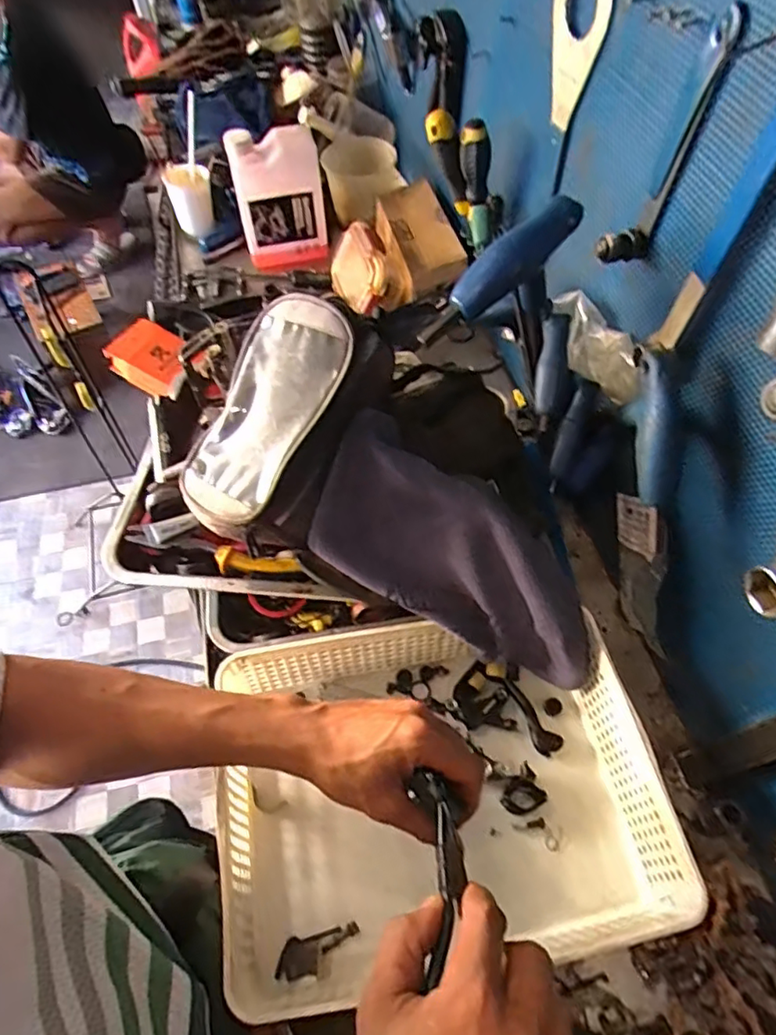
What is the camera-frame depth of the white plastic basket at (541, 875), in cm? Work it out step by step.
Edges: (223, 974), (703, 875)
Actual span across the view ≈ 40.4 cm
Apparent span = sqrt((703 - 223)^2 + (974 - 875)^2) = 490 px
Focal length ≈ 580 px
Depth = focal length * actual span / apparent span = 580 * 40.4 / 490 = 47.8 cm
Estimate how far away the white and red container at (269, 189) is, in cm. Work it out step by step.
Edges: (274, 127), (295, 269)
Actual span across the view ≈ 21.4 cm
Apparent span = sqrt((295 - 274)^2 + (269 - 127)^2) = 144 px
Depth = focal length * actual span / apparent span = 580 * 21.4 / 144 = 86.2 cm
